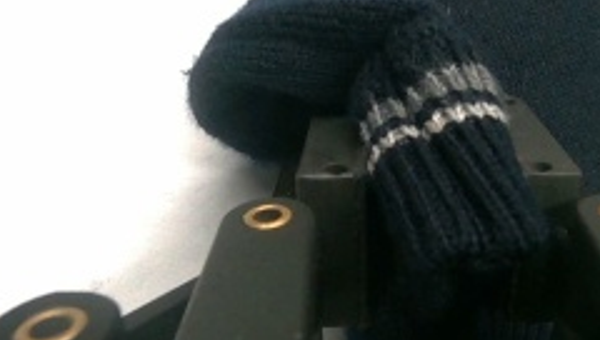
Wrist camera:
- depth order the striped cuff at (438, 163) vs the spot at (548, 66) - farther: The spot at (548, 66)
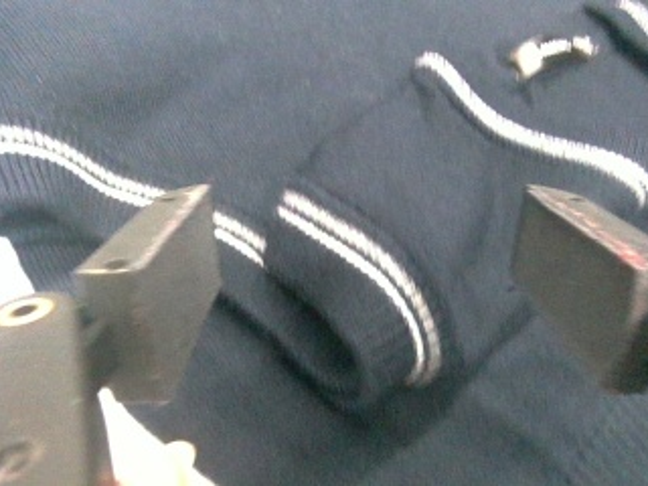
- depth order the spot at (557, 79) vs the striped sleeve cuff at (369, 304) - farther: The spot at (557, 79)
